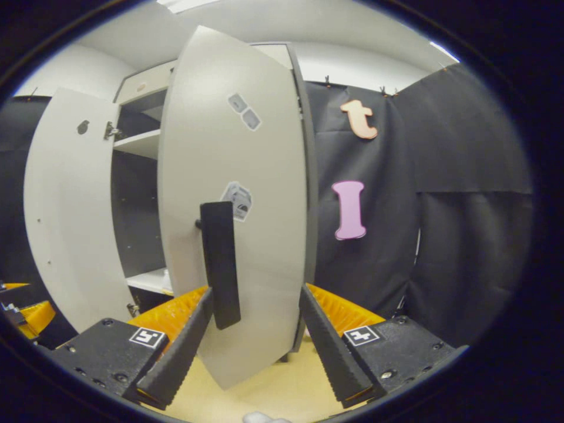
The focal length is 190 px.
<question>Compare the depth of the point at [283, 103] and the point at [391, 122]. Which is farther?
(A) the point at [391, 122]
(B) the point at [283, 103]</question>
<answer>(A)</answer>
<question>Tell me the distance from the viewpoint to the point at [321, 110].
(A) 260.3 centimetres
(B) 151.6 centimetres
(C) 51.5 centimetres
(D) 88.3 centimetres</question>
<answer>(D)</answer>
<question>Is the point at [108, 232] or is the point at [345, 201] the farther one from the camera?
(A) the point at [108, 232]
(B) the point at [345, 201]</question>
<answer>(B)</answer>
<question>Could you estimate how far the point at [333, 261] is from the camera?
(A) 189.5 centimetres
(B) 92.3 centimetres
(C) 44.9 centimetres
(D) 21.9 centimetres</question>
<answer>(B)</answer>
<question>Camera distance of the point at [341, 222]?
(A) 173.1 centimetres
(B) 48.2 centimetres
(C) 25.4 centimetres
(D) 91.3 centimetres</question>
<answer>(D)</answer>
